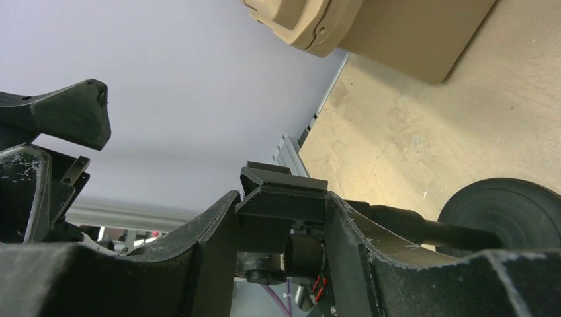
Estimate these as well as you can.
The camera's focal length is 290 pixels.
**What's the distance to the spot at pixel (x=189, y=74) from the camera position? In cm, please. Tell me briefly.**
Somewhere near 52.4 cm.

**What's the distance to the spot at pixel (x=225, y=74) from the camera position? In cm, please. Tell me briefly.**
Somewhere near 53.9 cm.

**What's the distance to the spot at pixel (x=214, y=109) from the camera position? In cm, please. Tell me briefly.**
Somewhere near 57.5 cm.

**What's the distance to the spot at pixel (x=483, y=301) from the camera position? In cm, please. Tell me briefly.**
Somewhere near 3.7 cm.

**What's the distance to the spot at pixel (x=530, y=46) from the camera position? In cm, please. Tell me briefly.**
Somewhere near 24.7 cm.

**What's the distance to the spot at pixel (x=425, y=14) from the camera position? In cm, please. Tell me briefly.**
Somewhere near 25.5 cm.

